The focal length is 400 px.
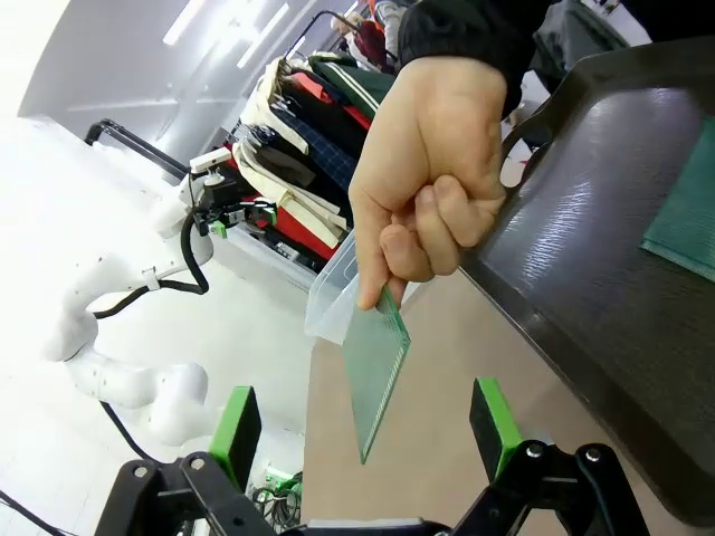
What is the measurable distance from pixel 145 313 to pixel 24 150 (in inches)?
45.93

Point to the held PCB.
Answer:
[375,375]

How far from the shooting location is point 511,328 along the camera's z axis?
0.416m

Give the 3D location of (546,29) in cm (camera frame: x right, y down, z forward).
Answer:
(78.0, -104.0, 132.9)

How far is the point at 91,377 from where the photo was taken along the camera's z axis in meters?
0.761

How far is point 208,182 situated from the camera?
718 mm

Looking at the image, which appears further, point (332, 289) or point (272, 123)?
point (272, 123)

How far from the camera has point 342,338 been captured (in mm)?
683

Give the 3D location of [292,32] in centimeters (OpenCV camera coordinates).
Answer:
(-107.4, -388.1, 549.5)

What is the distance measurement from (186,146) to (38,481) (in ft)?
14.977

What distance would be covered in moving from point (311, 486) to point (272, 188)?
146.1 cm

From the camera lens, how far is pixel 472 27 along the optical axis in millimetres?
199

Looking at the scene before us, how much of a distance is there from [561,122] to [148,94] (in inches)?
138.75

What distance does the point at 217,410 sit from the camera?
855 millimetres

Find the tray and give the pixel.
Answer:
[592, 279]

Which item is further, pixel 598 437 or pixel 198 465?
pixel 598 437

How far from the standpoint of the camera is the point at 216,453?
0.331ft

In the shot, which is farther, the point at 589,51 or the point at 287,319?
the point at 287,319

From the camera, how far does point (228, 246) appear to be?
79.37 inches
